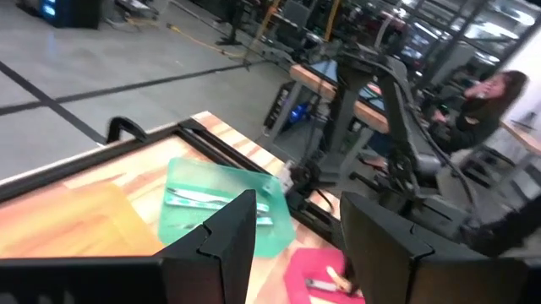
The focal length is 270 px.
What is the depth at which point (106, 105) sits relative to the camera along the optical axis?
200.6 centimetres

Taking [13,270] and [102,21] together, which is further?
[102,21]

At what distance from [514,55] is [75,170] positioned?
520.4cm

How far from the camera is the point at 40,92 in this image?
1821mm

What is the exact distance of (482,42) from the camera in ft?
13.18

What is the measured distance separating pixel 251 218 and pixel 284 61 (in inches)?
182.80

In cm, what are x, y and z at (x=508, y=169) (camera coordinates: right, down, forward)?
(301.8, 18.9, 347.2)

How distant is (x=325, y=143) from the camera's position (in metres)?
0.60

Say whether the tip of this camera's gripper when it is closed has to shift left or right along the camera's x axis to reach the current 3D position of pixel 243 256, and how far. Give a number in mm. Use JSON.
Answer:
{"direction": "left", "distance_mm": 19}

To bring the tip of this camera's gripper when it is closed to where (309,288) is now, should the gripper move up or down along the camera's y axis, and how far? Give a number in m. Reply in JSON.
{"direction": "down", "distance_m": 0.235}

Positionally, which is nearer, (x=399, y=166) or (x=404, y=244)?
(x=404, y=244)

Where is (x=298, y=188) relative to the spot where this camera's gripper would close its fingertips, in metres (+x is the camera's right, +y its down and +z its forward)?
(0.050, 0.062, 0.540)

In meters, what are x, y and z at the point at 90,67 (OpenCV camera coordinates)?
(-1.566, -0.748, 2.314)

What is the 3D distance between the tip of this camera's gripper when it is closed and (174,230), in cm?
45.0

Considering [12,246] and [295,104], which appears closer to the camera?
[12,246]

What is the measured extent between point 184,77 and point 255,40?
199.4 centimetres

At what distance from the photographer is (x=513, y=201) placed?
321.3 centimetres

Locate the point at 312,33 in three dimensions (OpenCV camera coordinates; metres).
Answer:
(0.573, -1.781, 4.003)

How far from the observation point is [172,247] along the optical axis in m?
0.06

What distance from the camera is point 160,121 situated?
2129mm

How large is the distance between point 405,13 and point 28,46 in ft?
14.02

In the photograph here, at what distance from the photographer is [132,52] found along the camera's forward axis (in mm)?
2841

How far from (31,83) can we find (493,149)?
5138mm

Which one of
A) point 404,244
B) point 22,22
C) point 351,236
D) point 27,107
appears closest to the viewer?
point 404,244

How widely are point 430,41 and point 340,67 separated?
3.63 metres

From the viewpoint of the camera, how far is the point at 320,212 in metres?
0.69

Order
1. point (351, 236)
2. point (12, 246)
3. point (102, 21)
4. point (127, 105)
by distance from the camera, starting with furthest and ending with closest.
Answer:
point (102, 21)
point (127, 105)
point (12, 246)
point (351, 236)
